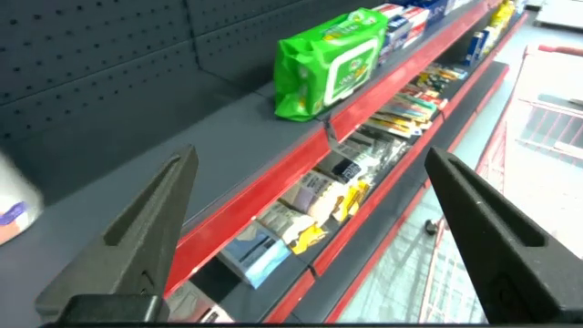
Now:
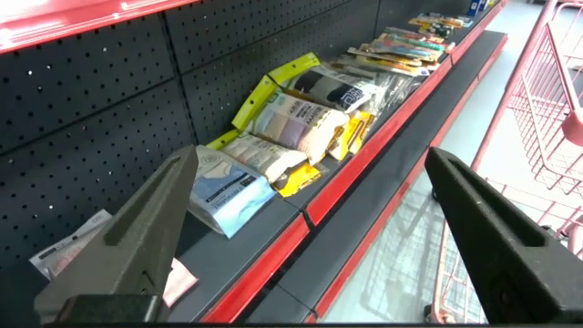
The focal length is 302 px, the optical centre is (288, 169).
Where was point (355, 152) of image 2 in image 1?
[353, 213]
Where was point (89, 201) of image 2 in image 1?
hidden
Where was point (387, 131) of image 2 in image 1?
[382, 189]
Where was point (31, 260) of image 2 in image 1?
hidden
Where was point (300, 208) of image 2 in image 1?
[308, 263]
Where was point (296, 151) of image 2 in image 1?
[306, 216]
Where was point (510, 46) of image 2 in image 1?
[510, 75]
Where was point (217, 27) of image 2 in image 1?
hidden
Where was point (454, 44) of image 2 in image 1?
[446, 100]
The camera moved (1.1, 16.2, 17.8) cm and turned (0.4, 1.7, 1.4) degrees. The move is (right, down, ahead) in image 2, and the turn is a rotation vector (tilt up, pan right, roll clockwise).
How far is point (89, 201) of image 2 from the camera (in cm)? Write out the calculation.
Same point in image 1: hidden, so can't triangulate
Depth by eye ~ 54.8 cm
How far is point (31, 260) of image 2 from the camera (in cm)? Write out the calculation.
Same point in image 1: hidden, so can't triangulate
Depth by eye ~ 49.4 cm
